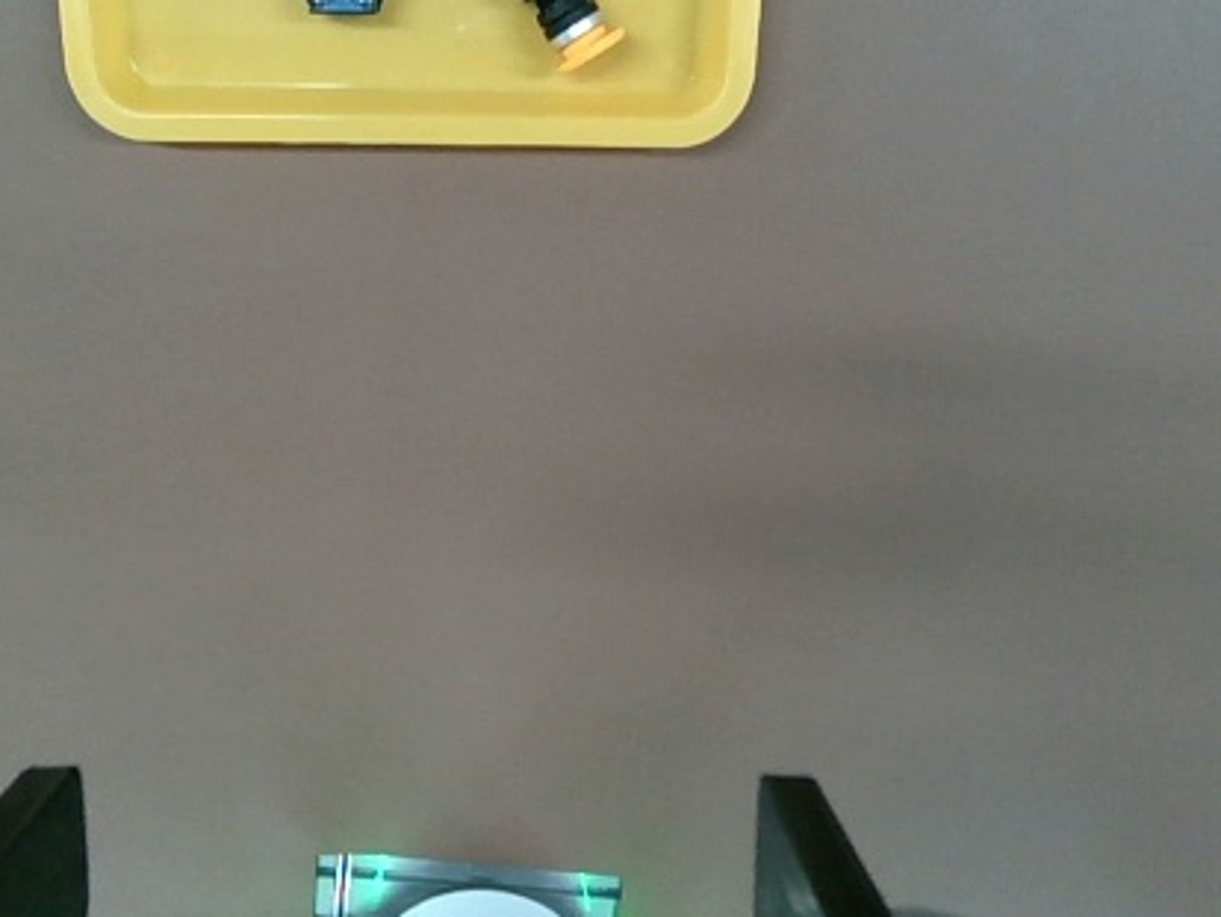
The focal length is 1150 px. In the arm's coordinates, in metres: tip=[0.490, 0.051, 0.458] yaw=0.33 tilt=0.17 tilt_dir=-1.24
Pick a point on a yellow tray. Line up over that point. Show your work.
Yellow tray: at (417, 113)
Spot straight below the gripper: (479, 247)
Gap right in the picture ~ -0.030 m
Gap up in the picture ~ 0.070 m
Picture right, in the arm's axes = (cos(yaw), sin(yaw)) = (cos(0.33), sin(0.33)) = (0.946, 0.324)
Picture up, in the arm's axes = (-sin(yaw), cos(yaw)) = (-0.324, 0.946)
Move = gap right * picture right + gap up * picture up = -0.030 * (0.946, 0.324) + 0.070 * (-0.324, 0.946) = (-0.051, 0.057) m
New position = tip + move = (0.490, 0.051) + (-0.051, 0.057) = (0.439, 0.108) m
Distance to move = sqrt((-0.051)**2 + 0.057**2) = 0.076 m
Already lined up (within 0.02 m)? 0.076 >= 0.02, so no
